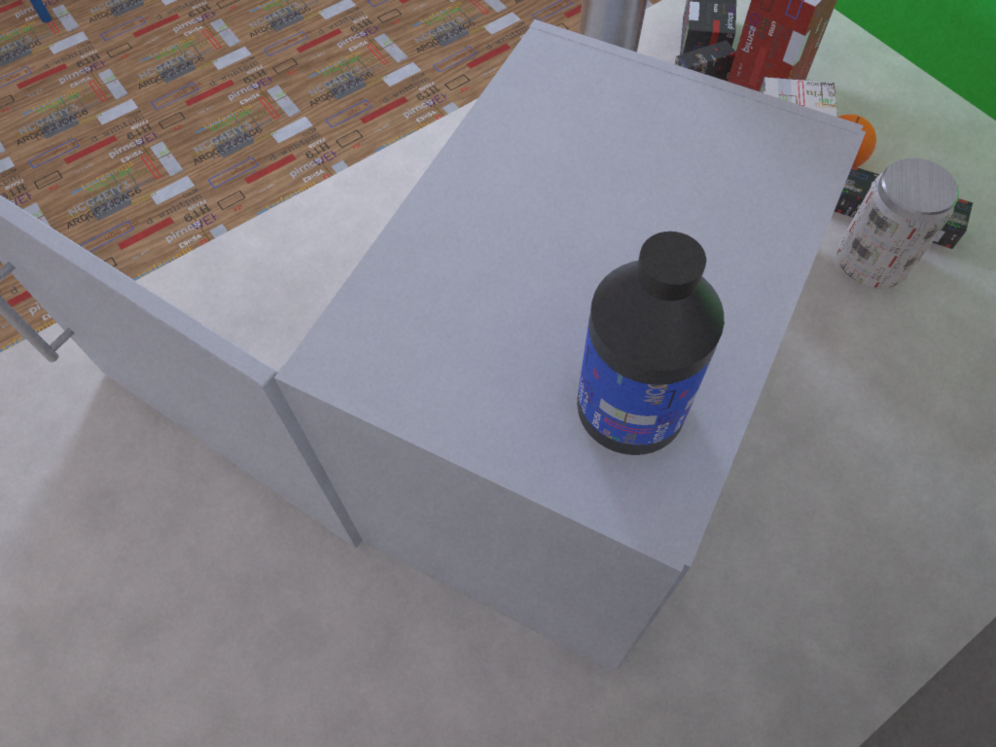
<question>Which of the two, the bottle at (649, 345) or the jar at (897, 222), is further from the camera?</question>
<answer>the jar</answer>
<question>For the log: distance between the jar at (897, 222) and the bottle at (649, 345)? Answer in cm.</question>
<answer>60.5 centimetres</answer>
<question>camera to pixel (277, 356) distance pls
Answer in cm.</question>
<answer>92.6 centimetres</answer>
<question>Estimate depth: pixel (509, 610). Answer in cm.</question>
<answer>75.1 centimetres</answer>
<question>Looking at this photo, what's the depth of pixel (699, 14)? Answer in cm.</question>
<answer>108.1 centimetres</answer>
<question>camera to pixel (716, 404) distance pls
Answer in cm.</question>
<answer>49.8 centimetres</answer>
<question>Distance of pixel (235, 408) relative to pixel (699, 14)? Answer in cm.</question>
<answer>83.1 centimetres</answer>
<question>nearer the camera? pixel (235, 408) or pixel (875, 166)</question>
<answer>pixel (235, 408)</answer>
